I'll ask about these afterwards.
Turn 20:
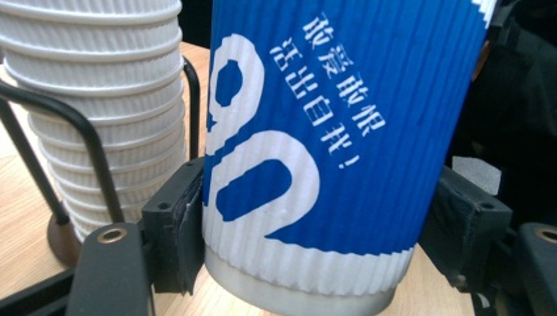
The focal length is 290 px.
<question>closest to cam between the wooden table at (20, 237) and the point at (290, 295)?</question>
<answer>The point at (290, 295)</answer>
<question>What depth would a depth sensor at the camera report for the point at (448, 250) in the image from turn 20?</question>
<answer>Roughly 7.7 cm</answer>
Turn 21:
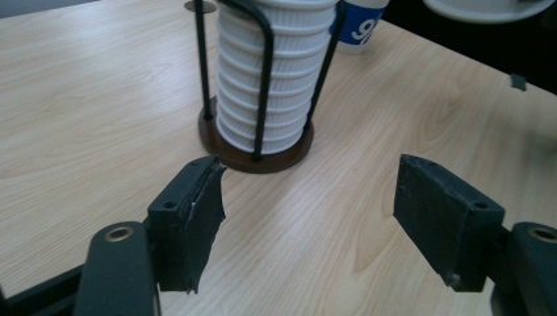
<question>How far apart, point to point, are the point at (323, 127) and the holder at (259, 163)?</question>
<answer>Roughly 9.4 cm</answer>
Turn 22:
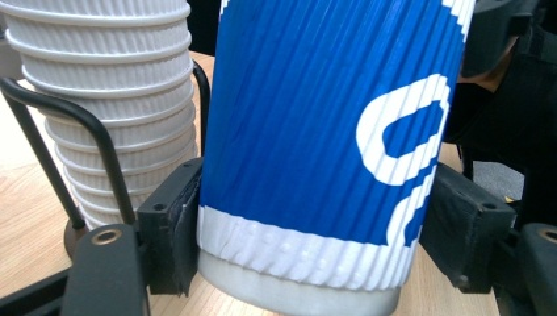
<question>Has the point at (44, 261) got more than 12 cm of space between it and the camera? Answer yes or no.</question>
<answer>Yes</answer>
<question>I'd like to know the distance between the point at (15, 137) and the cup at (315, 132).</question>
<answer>Roughly 37.4 cm</answer>
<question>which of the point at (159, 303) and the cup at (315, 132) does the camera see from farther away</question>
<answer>The point at (159, 303)</answer>
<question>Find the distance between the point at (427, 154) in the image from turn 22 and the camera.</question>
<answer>Roughly 6.0 cm</answer>
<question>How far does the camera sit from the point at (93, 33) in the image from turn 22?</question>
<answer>Roughly 11.0 cm</answer>
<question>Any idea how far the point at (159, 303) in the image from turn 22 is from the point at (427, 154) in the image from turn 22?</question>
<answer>Roughly 18.8 cm</answer>
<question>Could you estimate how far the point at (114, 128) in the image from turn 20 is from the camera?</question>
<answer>Roughly 13.5 cm</answer>
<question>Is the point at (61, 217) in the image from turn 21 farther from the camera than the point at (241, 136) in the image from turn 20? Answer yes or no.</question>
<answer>Yes</answer>
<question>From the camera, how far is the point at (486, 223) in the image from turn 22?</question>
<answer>Roughly 6.5 cm</answer>
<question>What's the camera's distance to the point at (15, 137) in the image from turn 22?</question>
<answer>Roughly 29.7 cm</answer>
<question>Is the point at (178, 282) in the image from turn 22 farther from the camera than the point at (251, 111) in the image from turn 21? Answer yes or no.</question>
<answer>No</answer>
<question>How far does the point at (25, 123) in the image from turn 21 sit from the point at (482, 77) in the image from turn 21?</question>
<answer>Roughly 56.7 cm</answer>
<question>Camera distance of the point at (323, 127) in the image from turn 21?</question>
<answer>Roughly 29.6 cm</answer>
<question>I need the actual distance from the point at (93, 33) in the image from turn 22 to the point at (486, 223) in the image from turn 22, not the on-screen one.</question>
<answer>Roughly 14.3 cm</answer>
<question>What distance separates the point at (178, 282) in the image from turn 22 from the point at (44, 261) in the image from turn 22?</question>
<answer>Roughly 19.0 cm</answer>
